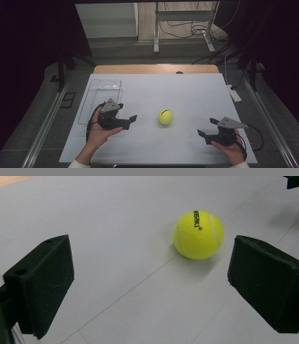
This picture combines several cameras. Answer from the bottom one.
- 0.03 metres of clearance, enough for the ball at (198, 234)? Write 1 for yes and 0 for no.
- 0
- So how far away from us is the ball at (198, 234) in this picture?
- Roughly 236 millimetres from the viewpoint.
